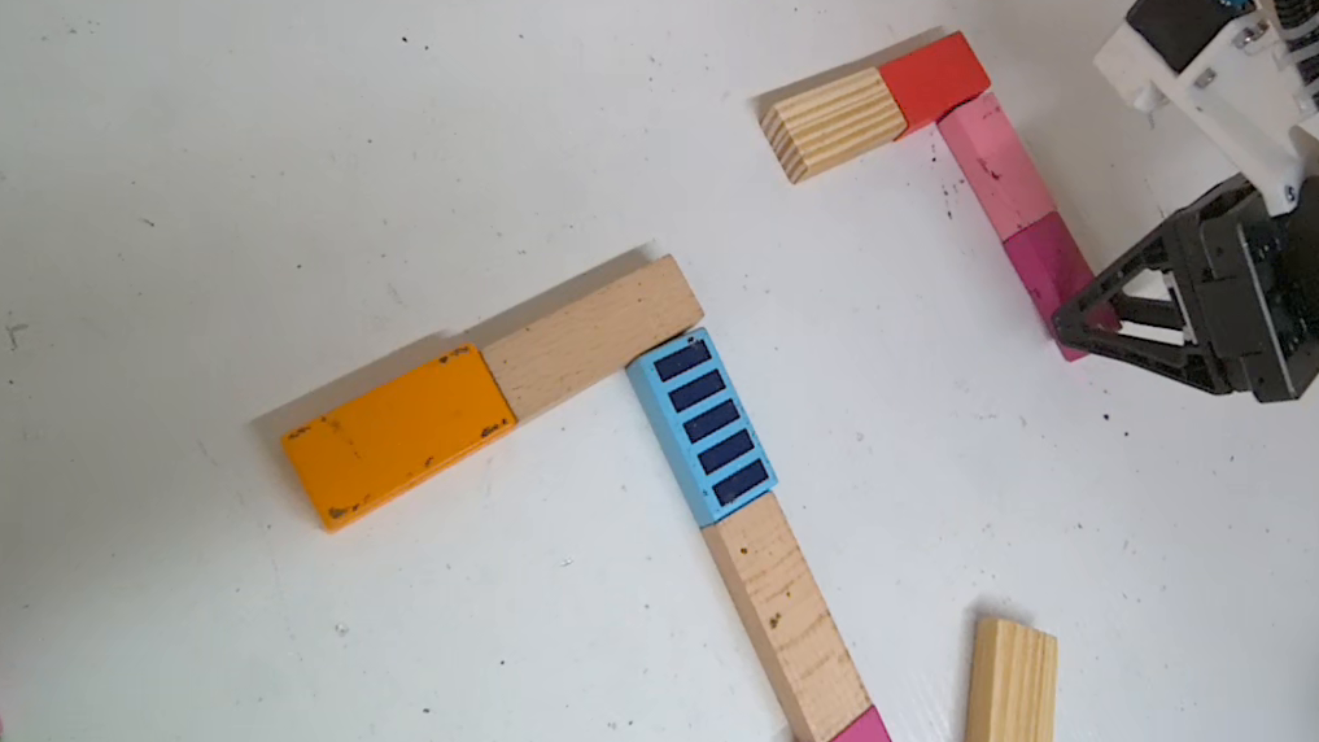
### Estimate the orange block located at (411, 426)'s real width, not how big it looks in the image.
Approx. 0.03 meters

